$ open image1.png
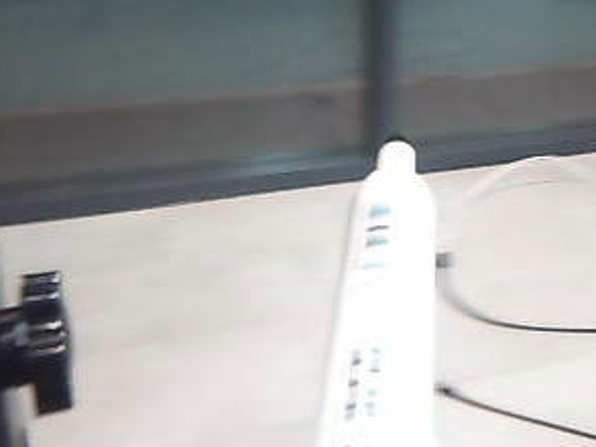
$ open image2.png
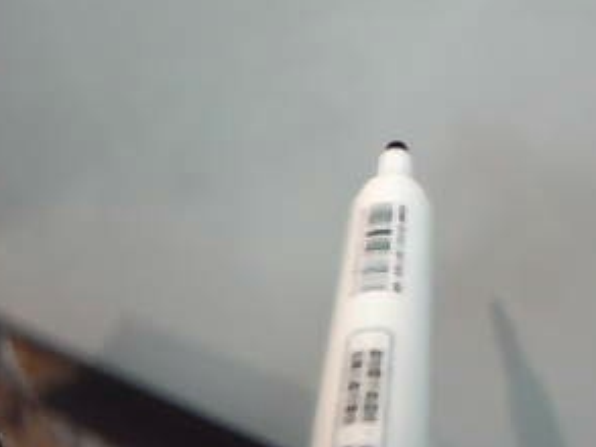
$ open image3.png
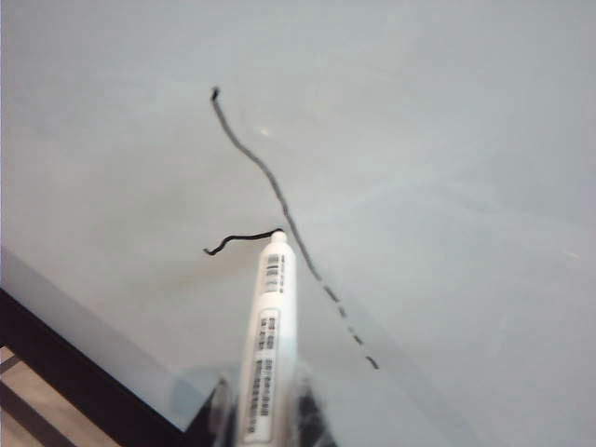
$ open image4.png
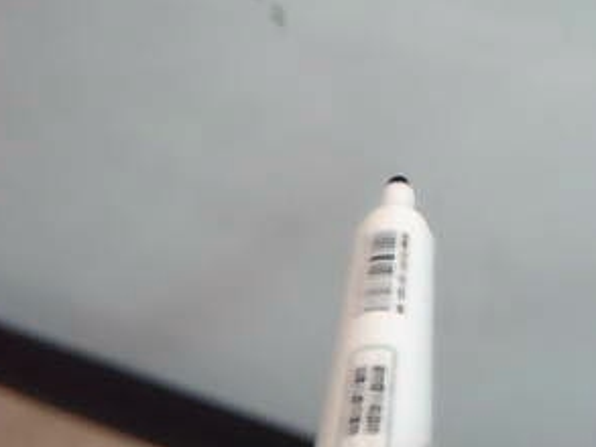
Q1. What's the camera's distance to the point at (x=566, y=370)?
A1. 36 cm

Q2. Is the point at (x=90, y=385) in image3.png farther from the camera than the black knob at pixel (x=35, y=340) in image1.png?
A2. yes

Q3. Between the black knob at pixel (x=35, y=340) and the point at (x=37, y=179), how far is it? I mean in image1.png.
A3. 177 cm

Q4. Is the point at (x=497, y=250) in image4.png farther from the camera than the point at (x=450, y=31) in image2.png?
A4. yes

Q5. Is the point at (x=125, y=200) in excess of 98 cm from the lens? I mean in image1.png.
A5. yes

